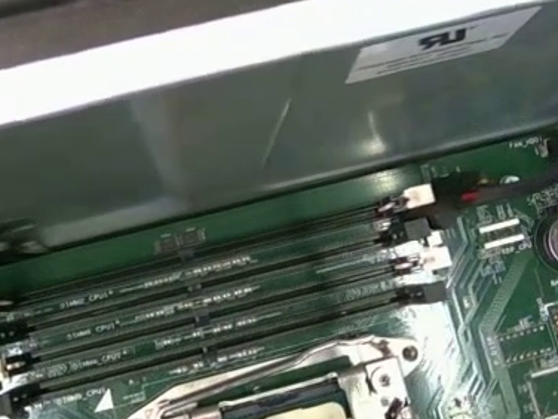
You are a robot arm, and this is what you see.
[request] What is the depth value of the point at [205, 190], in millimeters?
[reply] Roughly 175 mm.
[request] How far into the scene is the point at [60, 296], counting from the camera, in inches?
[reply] About 7.4 in from the camera.
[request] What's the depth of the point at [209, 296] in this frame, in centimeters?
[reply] 19.5 cm.
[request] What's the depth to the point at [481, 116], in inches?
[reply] About 6.9 in.
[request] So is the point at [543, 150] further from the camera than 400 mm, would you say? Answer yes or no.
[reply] No
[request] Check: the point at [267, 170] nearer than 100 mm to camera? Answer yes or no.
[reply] No
